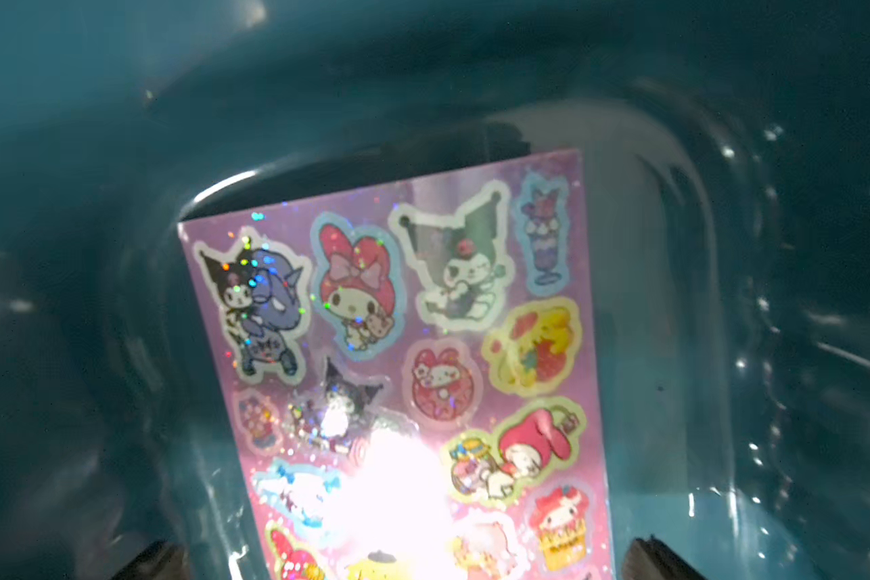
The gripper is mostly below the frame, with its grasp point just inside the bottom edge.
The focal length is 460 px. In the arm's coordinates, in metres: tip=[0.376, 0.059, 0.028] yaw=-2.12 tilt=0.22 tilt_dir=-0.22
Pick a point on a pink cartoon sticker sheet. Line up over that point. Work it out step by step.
Pink cartoon sticker sheet: at (399, 465)
Spot straight below the gripper: (404, 505)
Gap right in the picture ~ -0.001 m
Gap up in the picture ~ 0.010 m
Picture right, in the arm's axes = (cos(yaw), sin(yaw)) = (cos(-2.12), sin(-2.12)) = (-0.522, -0.853)
Picture up, in the arm's axes = (-sin(yaw), cos(yaw)) = (0.853, -0.522)
Move = gap right * picture right + gap up * picture up = -0.001 * (-0.522, -0.853) + 0.010 * (0.853, -0.522) = (0.009, -0.004) m
New position = tip + move = (0.376, 0.059) + (0.009, -0.004) = (0.385, 0.055) m
Length of the move = sqrt(0.009**2 + (-0.004)**2) = 0.010 m
Lined up before moving (within 0.02 m)? 0.010 < 0.02, so yes
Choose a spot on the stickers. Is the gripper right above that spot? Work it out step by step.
Stickers: at (389, 338)
Spot straight below the gripper: (404, 505)
Gap right in the picture ~ -0.003 m
Gap up in the picture ~ 0.040 m
Picture right, in the arm's axes = (cos(yaw), sin(yaw)) = (cos(-2.12), sin(-2.12)) = (-0.522, -0.853)
Picture up, in the arm's axes = (-sin(yaw), cos(yaw)) = (0.853, -0.522)
Move = gap right * picture right + gap up * picture up = -0.003 * (-0.522, -0.853) + 0.040 * (0.853, -0.522) = (0.036, -0.018) m
New position = tip + move = (0.376, 0.059) + (0.036, -0.018) = (0.412, 0.041) m
Length of the move = sqrt(0.036**2 + (-0.018)**2) = 0.040 m
Lined up (within 0.02 m)? 0.040 >= 0.02, so no
